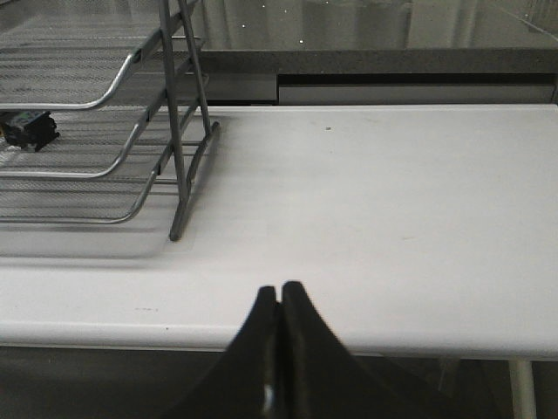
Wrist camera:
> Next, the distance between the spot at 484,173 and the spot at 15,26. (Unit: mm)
about 660 millimetres
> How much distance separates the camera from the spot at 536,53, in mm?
about 671 millimetres
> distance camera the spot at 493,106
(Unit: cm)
about 72.5 centimetres
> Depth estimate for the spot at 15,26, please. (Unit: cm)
about 59.3 centimetres
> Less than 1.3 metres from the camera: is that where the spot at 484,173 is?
yep
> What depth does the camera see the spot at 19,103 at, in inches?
about 14.2 inches
